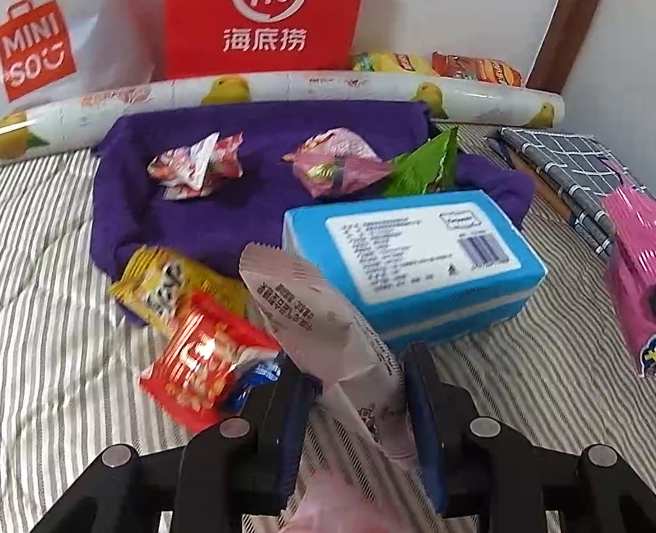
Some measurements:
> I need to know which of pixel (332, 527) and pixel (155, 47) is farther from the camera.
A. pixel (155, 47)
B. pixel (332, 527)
A. pixel (155, 47)
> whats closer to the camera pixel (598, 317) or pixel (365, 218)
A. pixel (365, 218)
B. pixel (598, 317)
A. pixel (365, 218)
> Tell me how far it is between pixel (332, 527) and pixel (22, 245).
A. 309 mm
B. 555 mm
A. 309 mm
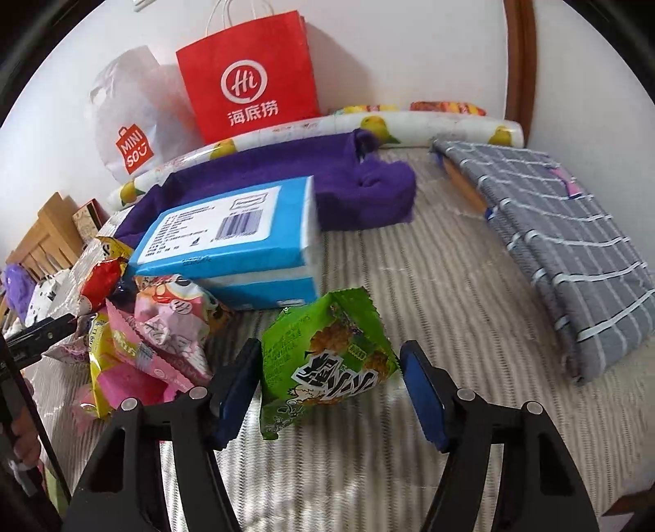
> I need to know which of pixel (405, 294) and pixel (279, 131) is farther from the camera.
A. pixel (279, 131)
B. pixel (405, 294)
A. pixel (279, 131)
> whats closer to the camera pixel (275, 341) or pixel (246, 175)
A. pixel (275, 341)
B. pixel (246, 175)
A. pixel (275, 341)
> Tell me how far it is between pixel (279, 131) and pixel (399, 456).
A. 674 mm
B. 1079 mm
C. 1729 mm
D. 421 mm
D. 421 mm
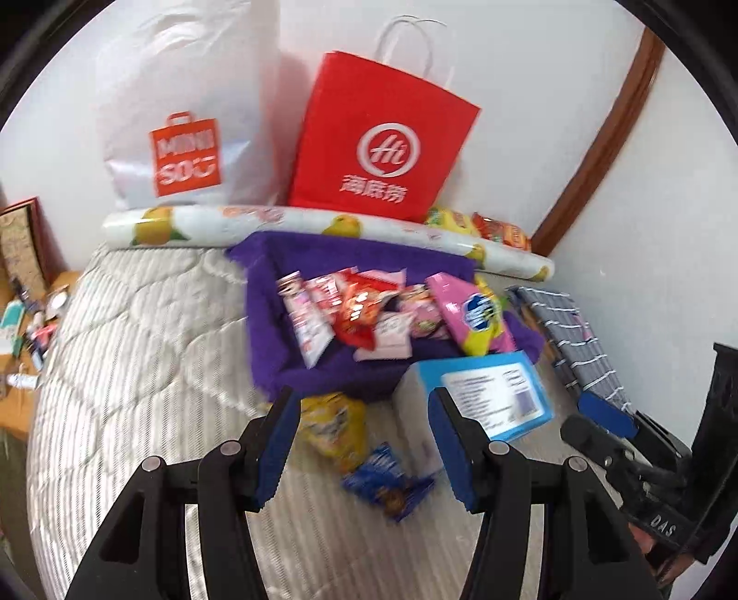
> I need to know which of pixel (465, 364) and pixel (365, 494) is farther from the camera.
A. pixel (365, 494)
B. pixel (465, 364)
B. pixel (465, 364)
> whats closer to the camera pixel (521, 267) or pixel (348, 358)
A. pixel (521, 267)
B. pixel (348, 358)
B. pixel (348, 358)
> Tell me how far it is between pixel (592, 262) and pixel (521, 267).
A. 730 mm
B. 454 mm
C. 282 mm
C. 282 mm
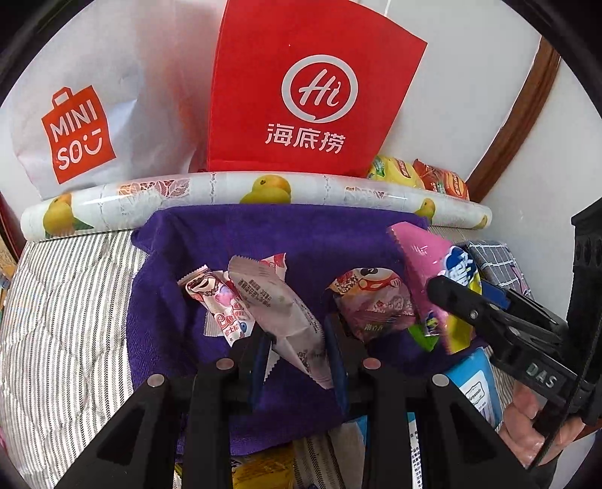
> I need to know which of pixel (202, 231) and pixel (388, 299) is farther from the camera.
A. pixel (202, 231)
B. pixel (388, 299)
A. pixel (202, 231)
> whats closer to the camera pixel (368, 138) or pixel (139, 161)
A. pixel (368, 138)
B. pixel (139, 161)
B. pixel (139, 161)
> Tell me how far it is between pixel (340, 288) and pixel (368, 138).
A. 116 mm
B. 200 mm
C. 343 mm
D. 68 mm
B. 200 mm
